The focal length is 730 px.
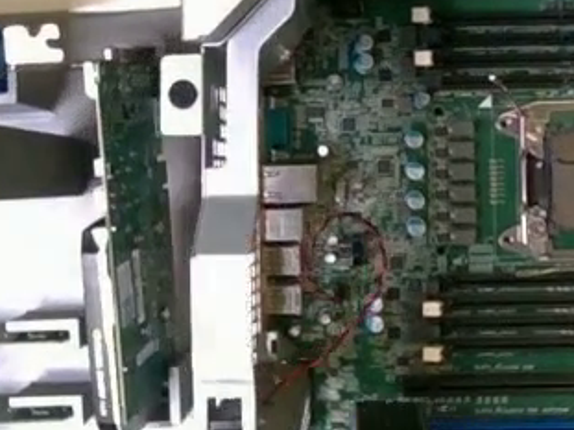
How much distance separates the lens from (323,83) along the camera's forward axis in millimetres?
352

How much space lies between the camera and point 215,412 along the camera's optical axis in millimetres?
208

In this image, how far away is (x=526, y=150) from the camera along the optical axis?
0.340 m

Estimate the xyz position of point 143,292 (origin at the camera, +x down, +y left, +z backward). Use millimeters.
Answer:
(33, 62, -322)

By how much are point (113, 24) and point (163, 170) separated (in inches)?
3.43

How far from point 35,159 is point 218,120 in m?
0.122

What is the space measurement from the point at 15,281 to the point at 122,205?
0.110m

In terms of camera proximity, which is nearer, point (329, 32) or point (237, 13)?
point (237, 13)

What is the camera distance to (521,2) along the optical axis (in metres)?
0.340

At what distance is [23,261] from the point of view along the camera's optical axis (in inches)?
14.84

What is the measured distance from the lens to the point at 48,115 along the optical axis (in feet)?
1.218

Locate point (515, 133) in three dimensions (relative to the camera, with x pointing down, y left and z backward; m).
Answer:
(-0.039, -0.110, -0.341)

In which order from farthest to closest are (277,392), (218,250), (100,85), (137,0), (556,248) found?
(137,0) > (556,248) > (277,392) > (100,85) > (218,250)

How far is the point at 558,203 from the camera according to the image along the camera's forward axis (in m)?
0.342

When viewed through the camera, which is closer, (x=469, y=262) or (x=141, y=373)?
(x=141, y=373)

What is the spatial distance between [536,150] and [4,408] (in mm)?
286

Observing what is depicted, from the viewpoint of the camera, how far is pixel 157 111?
34.0cm

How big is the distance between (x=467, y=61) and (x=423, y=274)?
0.105 metres

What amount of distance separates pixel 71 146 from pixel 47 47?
0.118 metres

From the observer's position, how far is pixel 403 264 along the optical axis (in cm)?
35.2

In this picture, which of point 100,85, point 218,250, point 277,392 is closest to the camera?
point 218,250

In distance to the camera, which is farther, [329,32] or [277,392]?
[329,32]

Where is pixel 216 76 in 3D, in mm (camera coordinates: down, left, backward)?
(-42, 21, -220)
